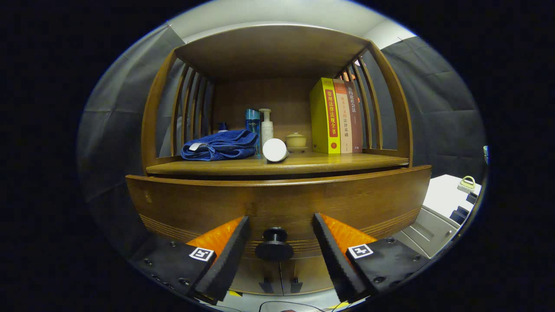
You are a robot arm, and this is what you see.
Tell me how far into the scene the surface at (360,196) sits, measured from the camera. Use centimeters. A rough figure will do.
15 cm.
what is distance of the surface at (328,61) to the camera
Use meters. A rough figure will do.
0.37 m.
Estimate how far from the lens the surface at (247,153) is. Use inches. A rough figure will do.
14 in.
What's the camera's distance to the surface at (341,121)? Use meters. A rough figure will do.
0.38 m.
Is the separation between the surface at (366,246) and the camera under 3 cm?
Nope.
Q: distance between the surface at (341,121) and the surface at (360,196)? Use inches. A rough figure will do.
12 in.
